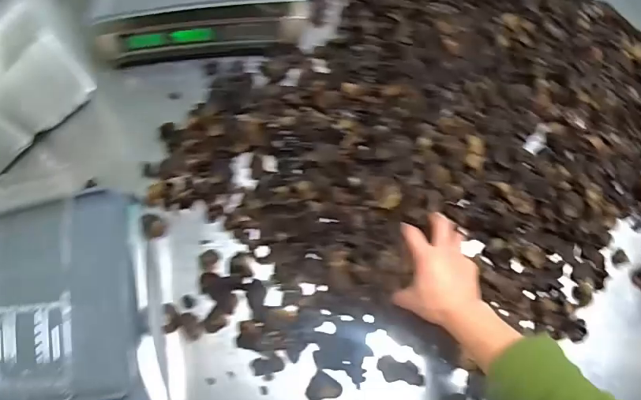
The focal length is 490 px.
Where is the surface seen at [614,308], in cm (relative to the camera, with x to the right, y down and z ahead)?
(45.5, 16.5, 64.1)

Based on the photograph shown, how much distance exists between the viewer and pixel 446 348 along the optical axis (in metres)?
0.625

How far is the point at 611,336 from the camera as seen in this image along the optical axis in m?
0.624

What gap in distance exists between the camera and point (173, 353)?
2.224ft

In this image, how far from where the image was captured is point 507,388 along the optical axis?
0.419 m

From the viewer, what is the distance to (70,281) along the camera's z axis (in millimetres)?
499

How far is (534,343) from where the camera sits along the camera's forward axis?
42.3cm

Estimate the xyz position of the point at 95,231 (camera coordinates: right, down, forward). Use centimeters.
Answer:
(-26.2, 2.7, 51.3)

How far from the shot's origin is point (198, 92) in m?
0.730

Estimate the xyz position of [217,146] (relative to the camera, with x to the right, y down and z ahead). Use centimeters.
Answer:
(-15.0, -7.9, 68.8)

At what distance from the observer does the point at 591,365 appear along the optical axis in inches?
23.68

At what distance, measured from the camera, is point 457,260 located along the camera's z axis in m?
0.570

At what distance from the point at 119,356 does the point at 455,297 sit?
0.392m
